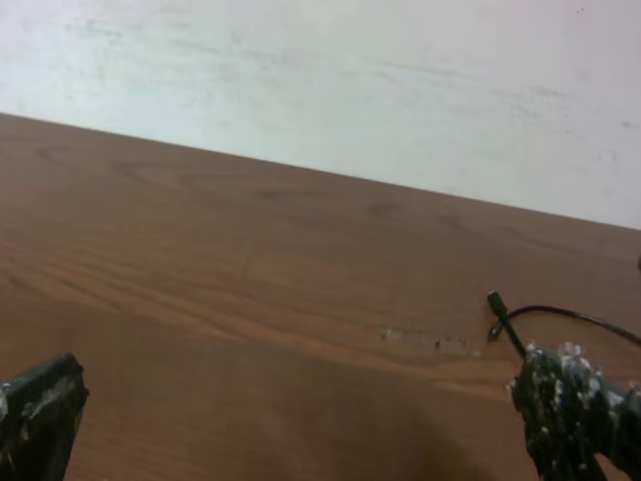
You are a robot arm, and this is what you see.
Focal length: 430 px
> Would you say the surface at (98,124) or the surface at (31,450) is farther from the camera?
It's the surface at (98,124).
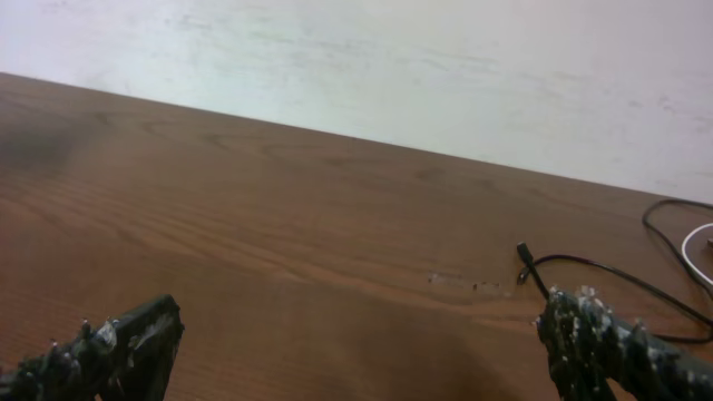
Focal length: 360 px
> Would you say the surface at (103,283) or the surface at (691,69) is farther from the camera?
It's the surface at (691,69).
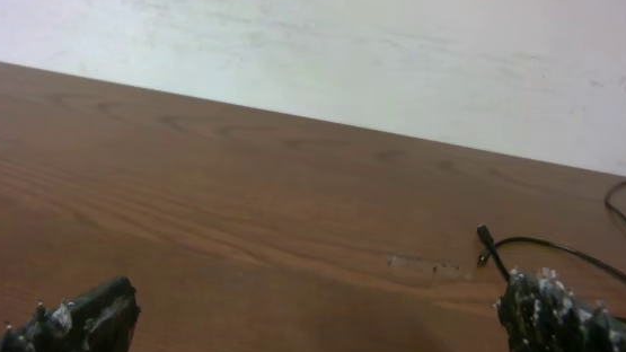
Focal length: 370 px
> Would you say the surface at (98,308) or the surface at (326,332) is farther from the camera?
It's the surface at (326,332).
